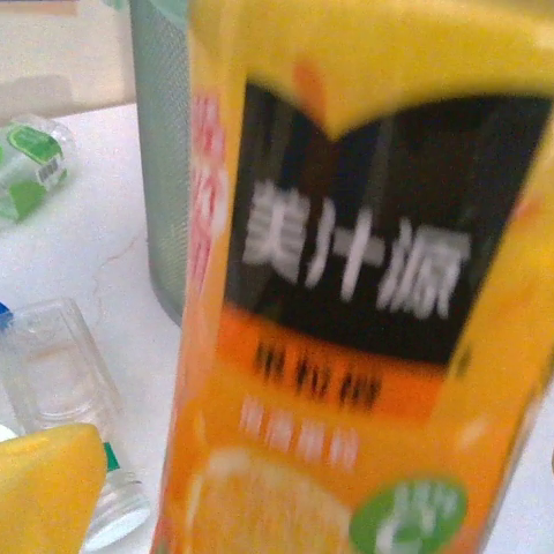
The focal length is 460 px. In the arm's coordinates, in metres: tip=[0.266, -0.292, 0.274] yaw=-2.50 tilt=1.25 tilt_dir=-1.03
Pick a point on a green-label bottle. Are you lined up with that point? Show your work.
Green-label bottle: pixel (9, 173)
Going straight down, the gripper lands: below the image
Error right in the image ~ -0.231 m
Error up in the image ~ 0.302 m
Image right, in the arm's axes = (cos(yaw), sin(yaw)) = (cos(-2.50), sin(-2.50)) = (-0.801, -0.598)
Image up, in the arm's axes = (-sin(yaw), cos(yaw)) = (0.598, -0.801)
Move = error right * image right + error up * image up = -0.231 * (-0.801, -0.598) + 0.302 * (0.598, -0.801) = (0.366, -0.104) m
Target = tip + move = (0.266, -0.292) + (0.366, -0.104) = (0.632, -0.396) m
Distance to move = sqrt(0.366**2 + (-0.104)**2) = 0.380 m
Lined up (within 0.02 m)? 0.380 >= 0.02, so no
